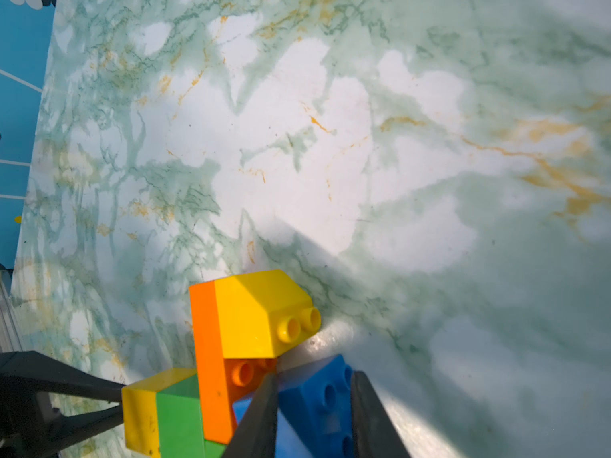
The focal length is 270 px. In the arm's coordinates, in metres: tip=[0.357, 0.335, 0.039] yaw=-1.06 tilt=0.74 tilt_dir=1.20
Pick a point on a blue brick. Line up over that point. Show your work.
Blue brick: pixel (318, 399)
Spot straight below the gripper: (308, 388)
Offset right in the image: about 0.006 m
Offset up in the image: about -0.002 m
Image right, in the arm's axes = (cos(yaw), sin(yaw)) = (cos(-1.06), sin(-1.06)) = (0.489, -0.872)
Image up, in the arm's axes = (-sin(yaw), cos(yaw)) = (0.872, 0.489)
Move = offset right * image right + offset up * image up = 0.006 * (0.489, -0.872) + (-0.002) * (0.872, 0.489) = (0.001, -0.006) m
Goal = tip + move = (0.357, 0.335) + (0.001, -0.006) = (0.358, 0.329) m
Distance to move = sqrt(0.001^2 + (-0.006)^2) = 0.006 m
Lined up before moving (within 0.02 m)? 0.006 < 0.02, so yes
